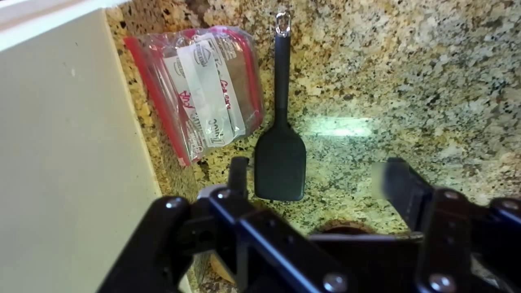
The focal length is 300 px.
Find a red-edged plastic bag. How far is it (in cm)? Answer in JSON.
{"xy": [196, 63], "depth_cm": 38.4}
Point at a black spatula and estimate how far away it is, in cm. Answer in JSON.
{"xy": [279, 147], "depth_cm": 52.9}
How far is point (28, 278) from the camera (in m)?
0.26
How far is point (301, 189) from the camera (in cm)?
57.1
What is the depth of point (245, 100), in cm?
44.5
